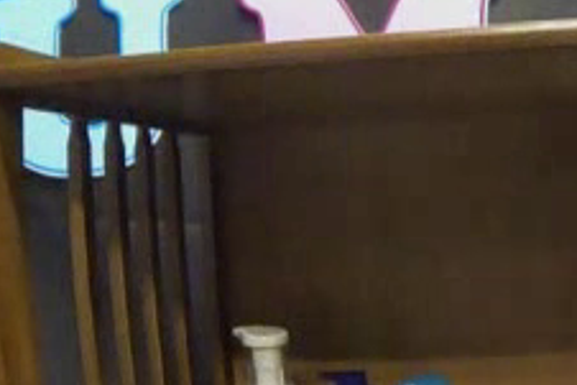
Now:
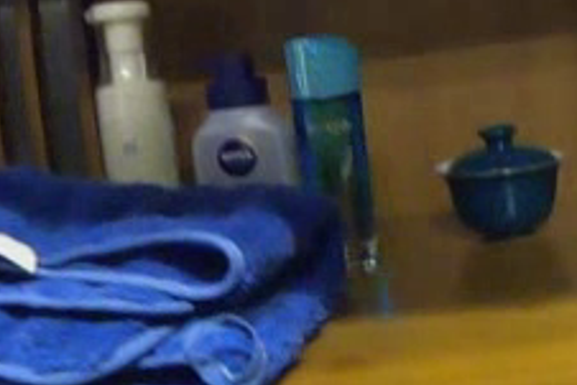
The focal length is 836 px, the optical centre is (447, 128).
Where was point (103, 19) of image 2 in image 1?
[253, 344]
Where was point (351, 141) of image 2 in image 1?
out of view
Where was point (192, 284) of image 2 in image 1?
out of view
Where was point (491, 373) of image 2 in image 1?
out of view
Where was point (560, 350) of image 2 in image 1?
out of view
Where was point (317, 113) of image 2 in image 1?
out of view
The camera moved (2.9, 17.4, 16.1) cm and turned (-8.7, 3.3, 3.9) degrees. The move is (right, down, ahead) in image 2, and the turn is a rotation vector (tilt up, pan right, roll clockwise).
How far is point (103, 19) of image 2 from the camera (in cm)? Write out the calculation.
In image 1: (253, 344)
Lens distortion: too large to triangulate
Depth ≈ 45.1 cm
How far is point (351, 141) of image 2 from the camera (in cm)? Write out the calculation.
In image 1: out of view, so can't triangulate
Depth ≈ 45.1 cm
